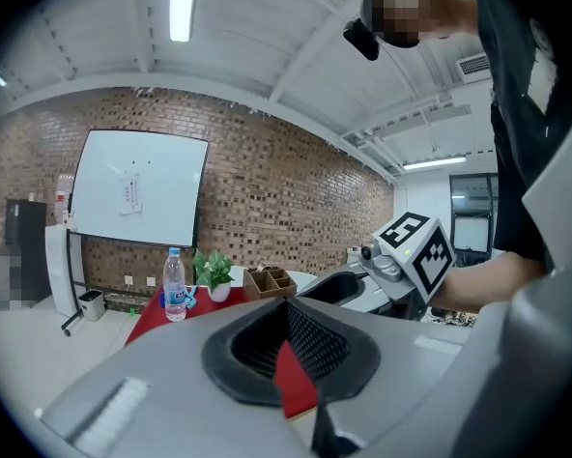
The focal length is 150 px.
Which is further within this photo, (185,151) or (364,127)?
(364,127)

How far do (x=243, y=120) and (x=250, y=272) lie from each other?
5.709ft

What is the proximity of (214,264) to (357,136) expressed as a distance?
118.66 inches

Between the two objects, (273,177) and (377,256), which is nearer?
(377,256)

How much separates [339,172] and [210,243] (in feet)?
6.991

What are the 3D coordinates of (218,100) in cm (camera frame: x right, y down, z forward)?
(-78.5, -150.5, 128.5)

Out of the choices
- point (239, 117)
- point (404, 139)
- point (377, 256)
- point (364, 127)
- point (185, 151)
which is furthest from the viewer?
point (404, 139)

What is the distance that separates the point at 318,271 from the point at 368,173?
7.260 feet

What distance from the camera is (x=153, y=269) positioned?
1.128 metres

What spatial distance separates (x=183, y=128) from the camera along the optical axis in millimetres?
1155

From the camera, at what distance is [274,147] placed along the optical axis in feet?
5.460

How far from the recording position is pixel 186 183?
1005 millimetres

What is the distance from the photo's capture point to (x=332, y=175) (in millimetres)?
2143

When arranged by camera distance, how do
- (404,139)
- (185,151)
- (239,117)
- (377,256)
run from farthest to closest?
(404,139), (239,117), (185,151), (377,256)

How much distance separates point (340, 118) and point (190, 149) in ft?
7.409

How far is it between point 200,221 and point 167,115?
124.2cm

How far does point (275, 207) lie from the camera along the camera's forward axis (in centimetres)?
171.8

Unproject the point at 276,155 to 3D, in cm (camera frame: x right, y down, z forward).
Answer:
(-11.2, -91.4, 168.1)

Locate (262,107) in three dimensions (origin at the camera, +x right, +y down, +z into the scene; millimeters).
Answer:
(-298, -1543, 1520)

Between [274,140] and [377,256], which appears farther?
[274,140]

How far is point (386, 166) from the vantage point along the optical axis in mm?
3081

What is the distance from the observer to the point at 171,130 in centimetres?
109.9

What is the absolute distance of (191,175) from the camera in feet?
3.339
